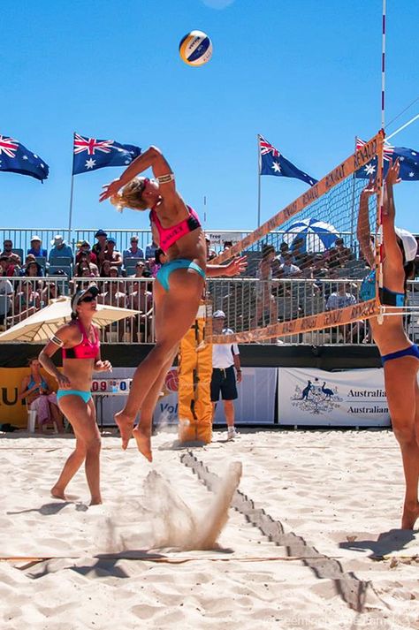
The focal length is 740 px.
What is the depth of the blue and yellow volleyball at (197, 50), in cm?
635.2
